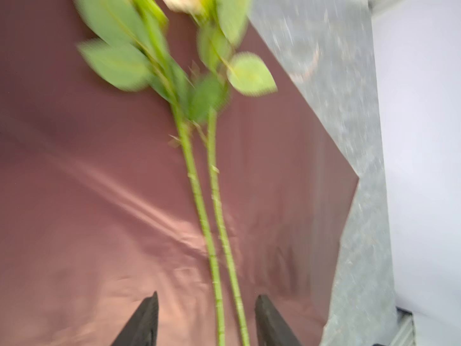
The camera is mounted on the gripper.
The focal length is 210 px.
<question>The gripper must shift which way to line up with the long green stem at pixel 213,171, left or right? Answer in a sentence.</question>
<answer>Relative to the end effector, the long green stem at pixel 213,171 falls on the right.</answer>
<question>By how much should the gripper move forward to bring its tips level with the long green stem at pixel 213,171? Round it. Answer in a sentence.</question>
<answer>Depth-wise, along the approach, the long green stem at pixel 213,171 lies in front of the fingers by 17 cm.</answer>
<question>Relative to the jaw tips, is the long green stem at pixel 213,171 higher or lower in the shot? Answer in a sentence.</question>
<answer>In the shot, the long green stem at pixel 213,171 appears higher than the jaw tips.</answer>
